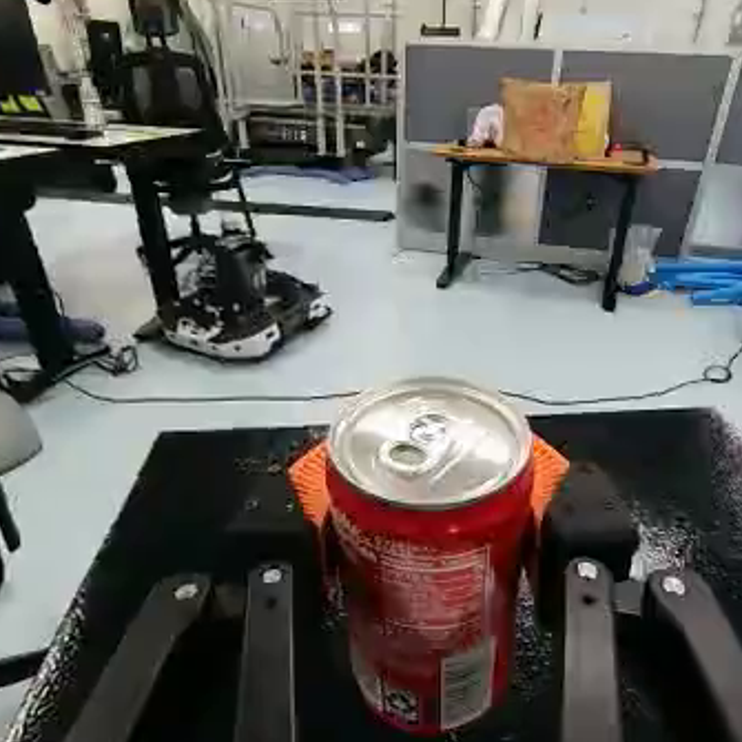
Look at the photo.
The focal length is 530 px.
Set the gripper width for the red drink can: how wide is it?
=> 1.9 inches
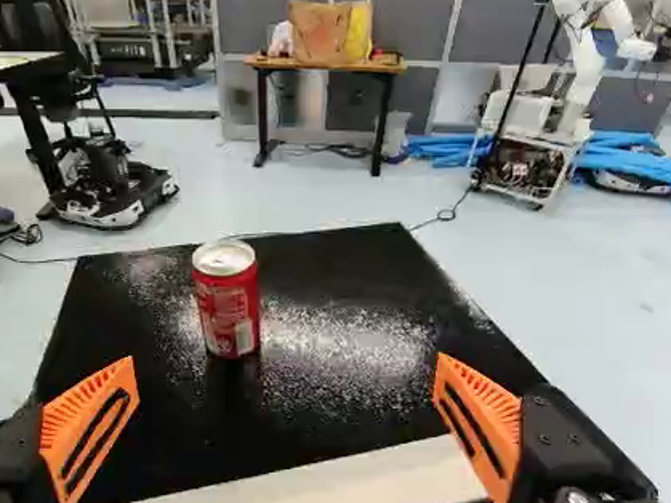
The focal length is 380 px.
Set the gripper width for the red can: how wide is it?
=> 2.1 inches
